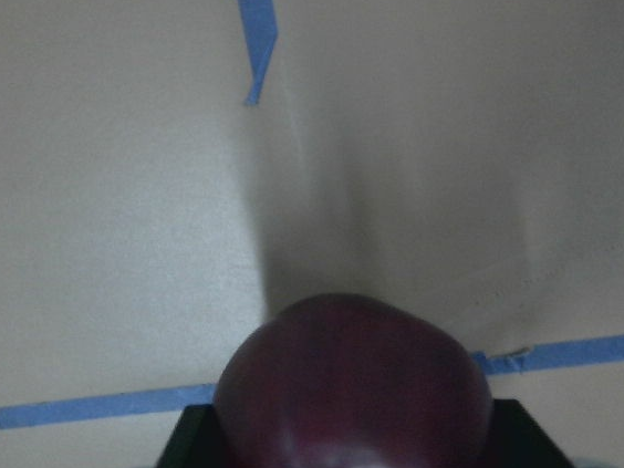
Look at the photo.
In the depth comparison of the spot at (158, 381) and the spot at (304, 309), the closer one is the spot at (304, 309).
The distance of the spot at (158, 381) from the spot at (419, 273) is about 10.4cm.
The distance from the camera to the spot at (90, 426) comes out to 20.1cm.
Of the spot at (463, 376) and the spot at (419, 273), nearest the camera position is the spot at (463, 376).
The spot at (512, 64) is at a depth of 14.7cm.
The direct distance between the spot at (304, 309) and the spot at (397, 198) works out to 4.5cm.
